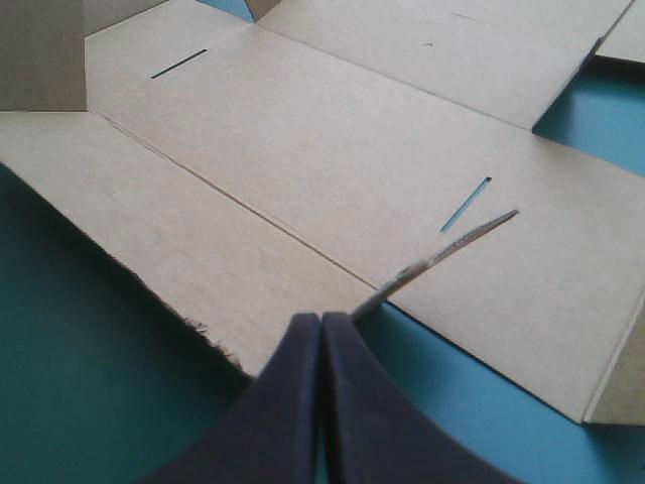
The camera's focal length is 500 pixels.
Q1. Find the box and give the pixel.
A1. 333,141

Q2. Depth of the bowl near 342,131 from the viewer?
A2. I can't answer that: there isn't a bowl in the photo.

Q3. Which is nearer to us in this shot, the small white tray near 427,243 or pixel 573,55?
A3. I can't spot any small white tray.

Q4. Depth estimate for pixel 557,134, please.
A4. 0.385 m

